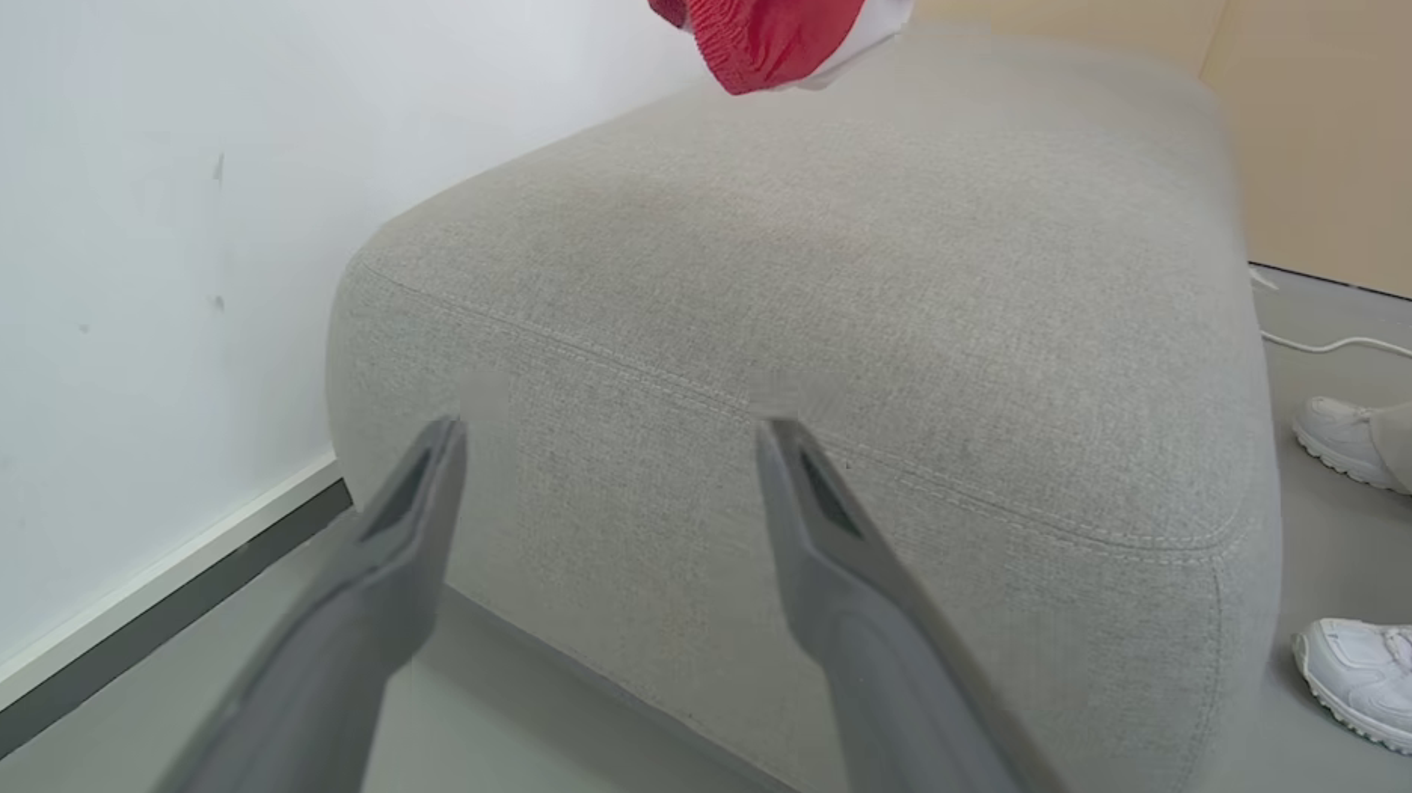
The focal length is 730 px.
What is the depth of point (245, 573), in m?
0.64
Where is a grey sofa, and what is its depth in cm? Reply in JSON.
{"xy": [847, 296], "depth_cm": 38.6}
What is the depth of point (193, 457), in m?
0.57
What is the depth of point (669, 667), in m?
0.42
